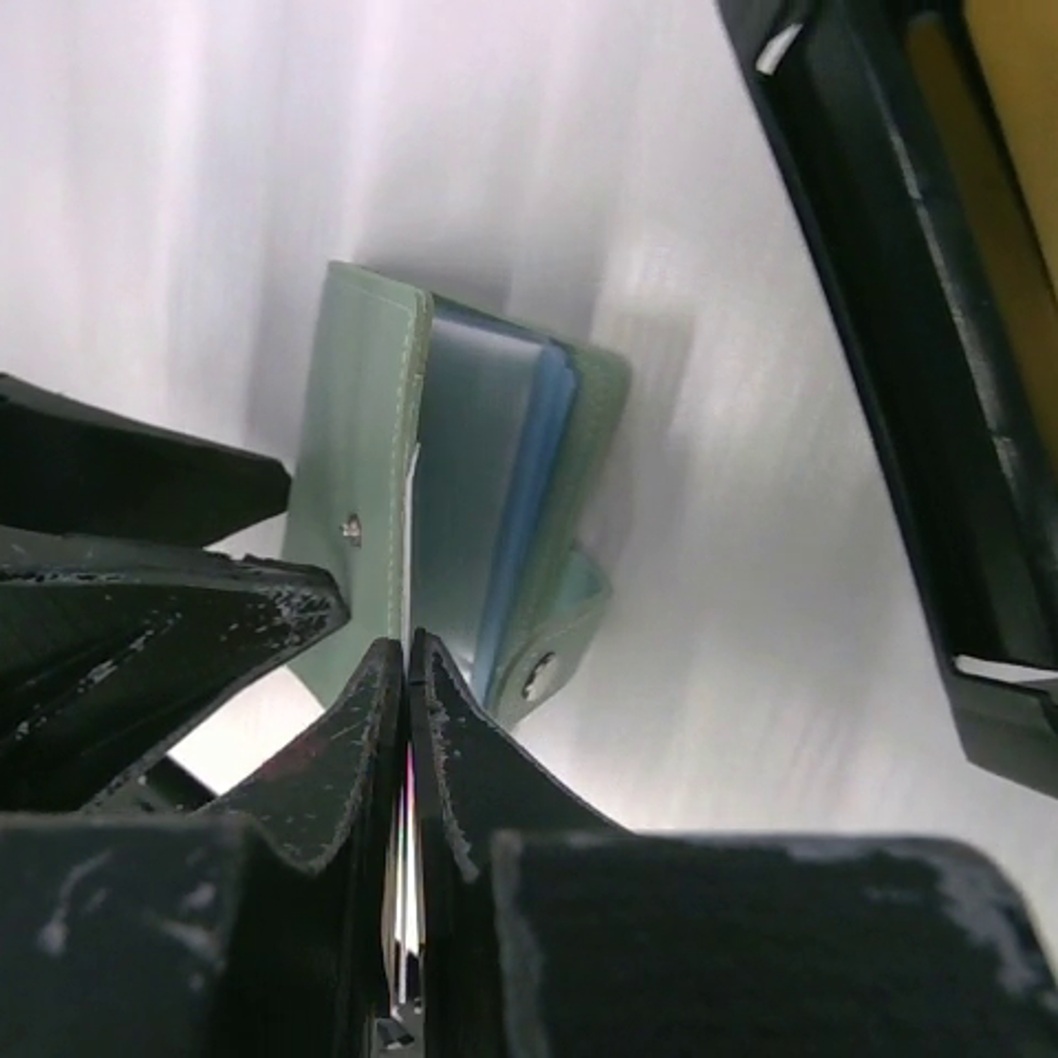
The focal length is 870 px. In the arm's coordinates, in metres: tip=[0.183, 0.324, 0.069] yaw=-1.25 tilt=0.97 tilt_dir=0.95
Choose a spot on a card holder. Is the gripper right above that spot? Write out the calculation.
Card holder: at (351, 490)
Spot straight below the gripper: (504, 624)
Offset right in the image ≈ -0.032 m
Offset up in the image ≈ 0.025 m
Image right, in the arm's axes = (cos(yaw), sin(yaw)) = (cos(-1.25), sin(-1.25)) = (0.315, -0.949)
Image up, in the arm's axes = (-sin(yaw), cos(yaw)) = (0.949, 0.315)
Move = offset right × image right + offset up × image up = -0.032 × (0.315, -0.949) + 0.025 × (0.949, 0.315) = (0.014, 0.038) m
Goal = tip + move = (0.183, 0.324) + (0.014, 0.038) = (0.197, 0.362) m
Length of the move = √(0.014² + 0.038²) = 0.040 m
Lined up (within 0.02 m)? 0.040 ≥ 0.02, so no
